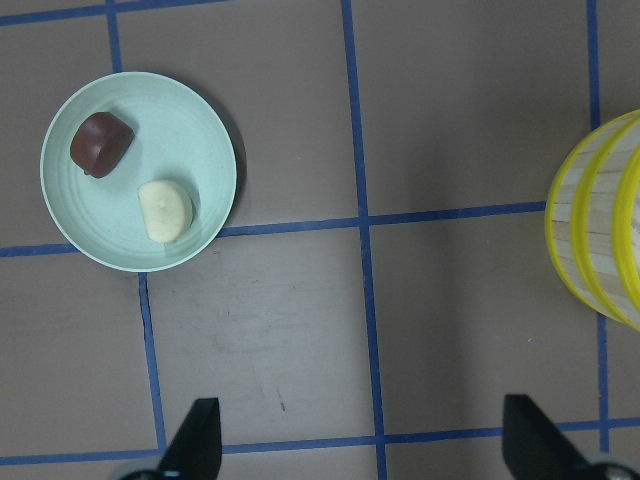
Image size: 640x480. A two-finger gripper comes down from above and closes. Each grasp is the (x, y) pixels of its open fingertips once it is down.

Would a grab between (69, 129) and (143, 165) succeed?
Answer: Yes

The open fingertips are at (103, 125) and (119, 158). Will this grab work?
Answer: No

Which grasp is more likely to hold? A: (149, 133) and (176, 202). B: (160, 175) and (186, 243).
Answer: B

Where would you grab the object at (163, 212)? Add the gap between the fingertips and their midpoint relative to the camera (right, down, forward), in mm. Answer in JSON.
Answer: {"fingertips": [[140, 222], [203, 194]], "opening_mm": 72, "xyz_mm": [-156, -35, 480]}

